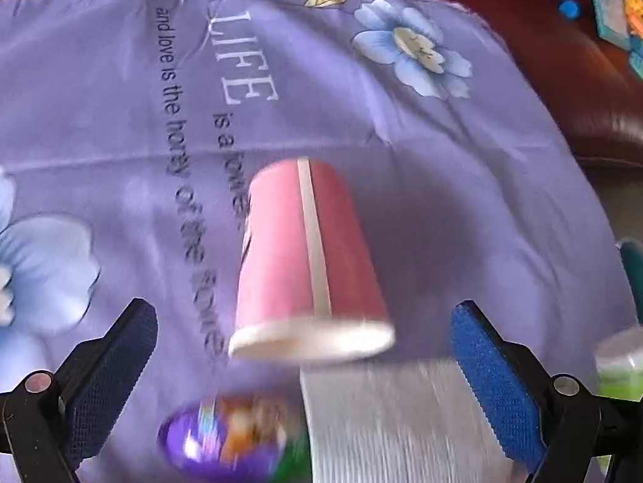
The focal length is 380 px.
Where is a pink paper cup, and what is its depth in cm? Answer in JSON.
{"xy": [309, 293], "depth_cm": 14.1}
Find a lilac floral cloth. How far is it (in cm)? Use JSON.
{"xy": [29, 164], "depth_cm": 19.8}
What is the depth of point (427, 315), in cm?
22.1
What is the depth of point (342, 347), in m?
0.169
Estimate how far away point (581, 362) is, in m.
0.228
